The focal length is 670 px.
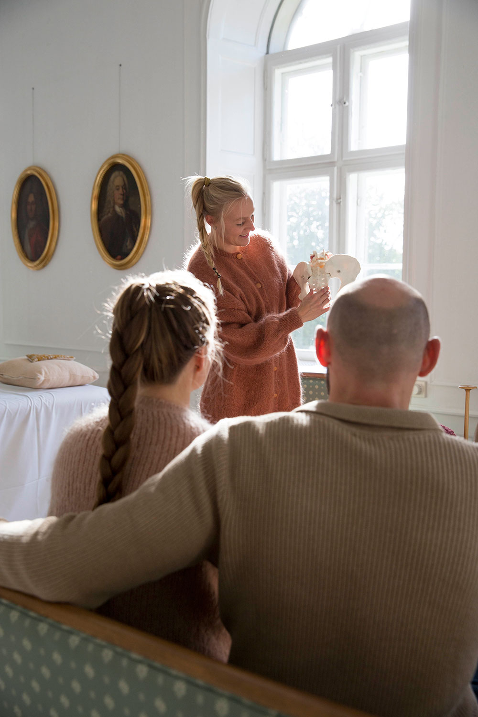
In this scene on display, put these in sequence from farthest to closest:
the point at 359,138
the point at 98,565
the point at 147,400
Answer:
the point at 359,138 > the point at 147,400 > the point at 98,565

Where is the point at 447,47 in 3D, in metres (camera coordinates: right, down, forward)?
(1.27, -1.90, 4.06)

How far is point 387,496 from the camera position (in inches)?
40.3

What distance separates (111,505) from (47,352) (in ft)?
19.8

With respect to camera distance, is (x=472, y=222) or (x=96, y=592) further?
(x=472, y=222)

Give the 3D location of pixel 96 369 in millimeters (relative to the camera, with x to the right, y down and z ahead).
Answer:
(-1361, 103, 6352)

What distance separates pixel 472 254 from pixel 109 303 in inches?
119

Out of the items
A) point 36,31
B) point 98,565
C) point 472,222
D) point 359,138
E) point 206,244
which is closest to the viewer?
point 98,565

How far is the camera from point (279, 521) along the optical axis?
3.46ft

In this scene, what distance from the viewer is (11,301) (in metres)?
7.30

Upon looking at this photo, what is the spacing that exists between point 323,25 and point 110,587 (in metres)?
5.30

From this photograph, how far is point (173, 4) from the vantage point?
5.45 meters

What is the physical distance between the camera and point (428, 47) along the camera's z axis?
163 inches

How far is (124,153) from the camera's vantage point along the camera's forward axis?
6016 mm

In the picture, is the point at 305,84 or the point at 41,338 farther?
the point at 41,338

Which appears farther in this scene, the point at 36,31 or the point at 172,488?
the point at 36,31

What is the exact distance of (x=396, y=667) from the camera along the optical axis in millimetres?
1028

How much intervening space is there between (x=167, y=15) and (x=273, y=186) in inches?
64.7

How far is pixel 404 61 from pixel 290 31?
115 centimetres

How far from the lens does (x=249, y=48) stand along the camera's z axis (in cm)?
551

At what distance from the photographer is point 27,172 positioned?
686 cm

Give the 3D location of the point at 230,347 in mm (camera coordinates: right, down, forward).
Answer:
(-37, -47, 2785)

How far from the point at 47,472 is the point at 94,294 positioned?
2.46m
